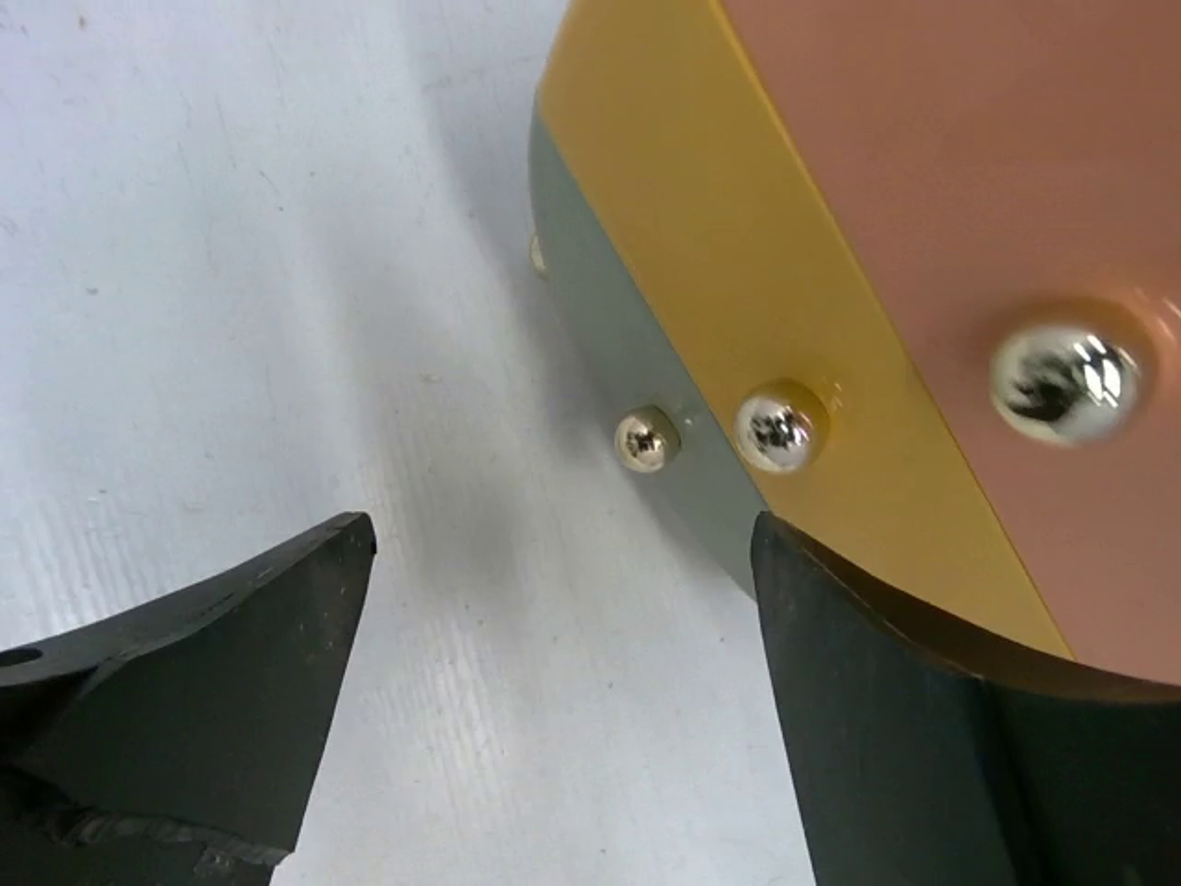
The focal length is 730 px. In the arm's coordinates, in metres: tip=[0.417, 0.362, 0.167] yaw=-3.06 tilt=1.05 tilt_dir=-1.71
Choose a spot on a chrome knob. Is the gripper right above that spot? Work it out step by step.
Chrome knob: pixel (1063, 379)
Going straight down, the gripper lands at: (446, 535)
Gap right in the image ≈ 0.052 m
Gap up in the image ≈ 0.022 m
Image right, in the arm's axes = (cos(yaw), sin(yaw)) = (cos(-3.06), sin(-3.06)) = (-0.997, -0.082)
Image up, in the arm's axes = (-sin(yaw), cos(yaw)) = (0.082, -0.997)
Move = gap right · image right + gap up · image up = 0.052 · (-0.997, -0.082) + 0.022 · (0.082, -0.997) = (-0.050, -0.026) m
Goal = tip + move = (0.417, 0.362) + (-0.050, -0.026) = (0.367, 0.336) m
Distance to move = √((-0.050)² + (-0.026)²) = 0.056 m
Lined up (within 0.02 m)? 0.056 ≥ 0.02, so no
